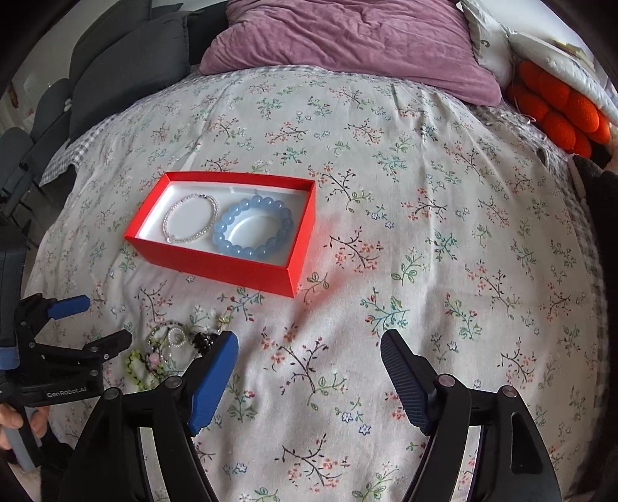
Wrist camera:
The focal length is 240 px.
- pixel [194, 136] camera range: 33 cm
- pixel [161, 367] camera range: 18 cm
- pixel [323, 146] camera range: 29 cm
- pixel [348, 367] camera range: 18 cm
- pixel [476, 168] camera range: 27 cm
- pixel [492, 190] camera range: 26 cm
